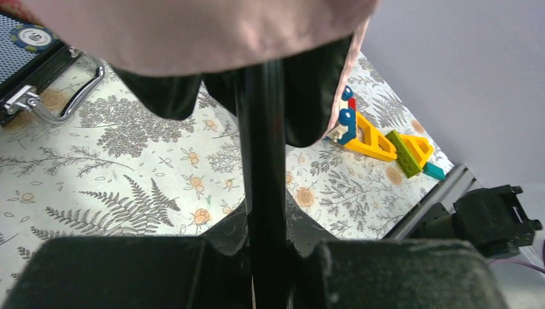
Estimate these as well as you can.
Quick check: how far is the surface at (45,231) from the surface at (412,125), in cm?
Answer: 69.1 cm
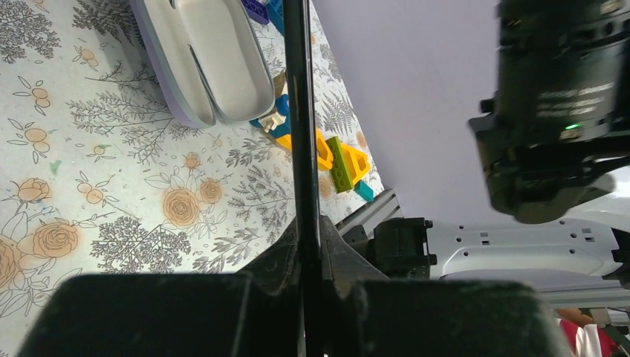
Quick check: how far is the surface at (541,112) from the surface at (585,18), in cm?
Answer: 4.4 cm
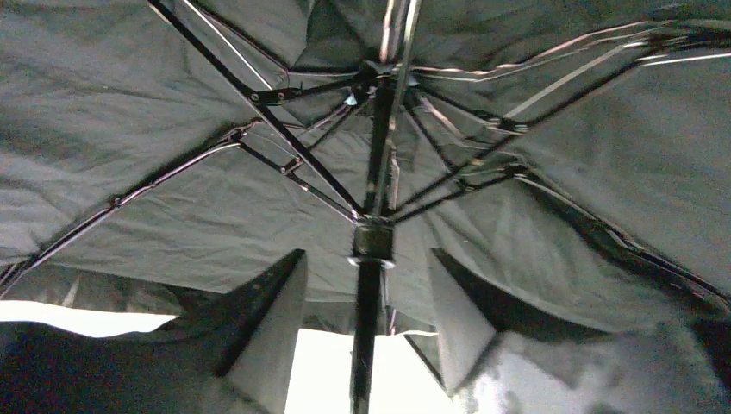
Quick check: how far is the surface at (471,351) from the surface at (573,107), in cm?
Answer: 17.3 cm
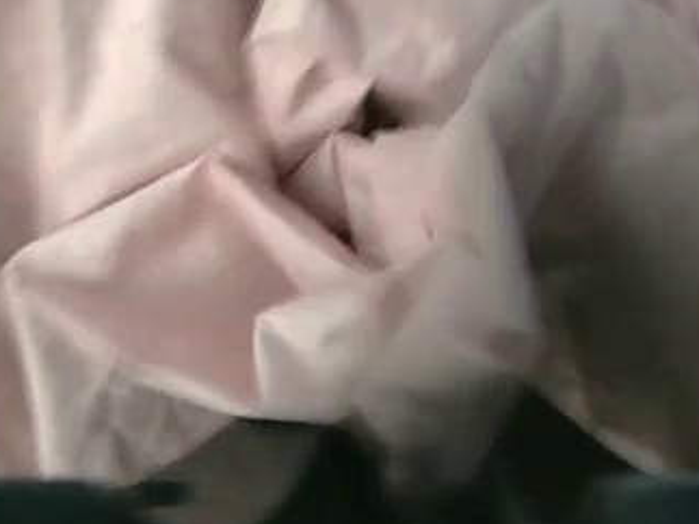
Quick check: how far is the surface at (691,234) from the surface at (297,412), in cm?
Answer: 5.1 cm
